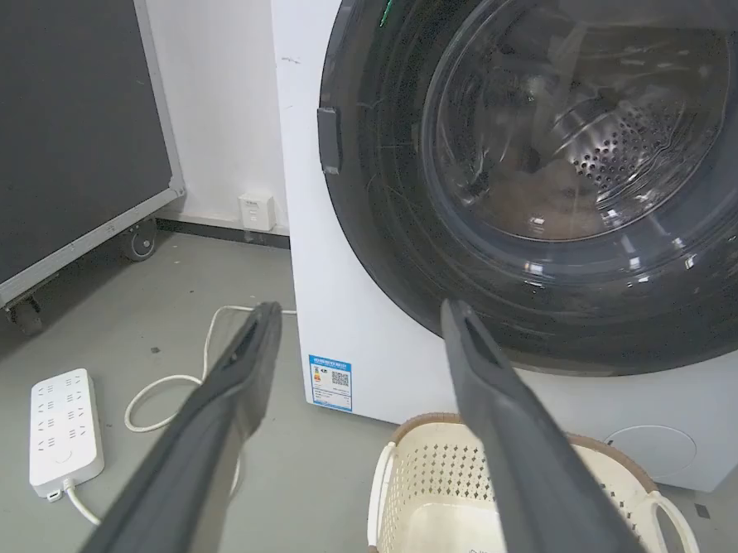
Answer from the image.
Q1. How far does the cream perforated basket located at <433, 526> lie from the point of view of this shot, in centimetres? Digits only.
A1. 54.4

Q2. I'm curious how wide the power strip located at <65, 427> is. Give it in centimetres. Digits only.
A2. 11.1

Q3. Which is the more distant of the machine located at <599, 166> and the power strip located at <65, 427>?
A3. power strip

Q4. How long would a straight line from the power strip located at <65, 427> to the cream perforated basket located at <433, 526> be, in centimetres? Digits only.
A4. 60.5

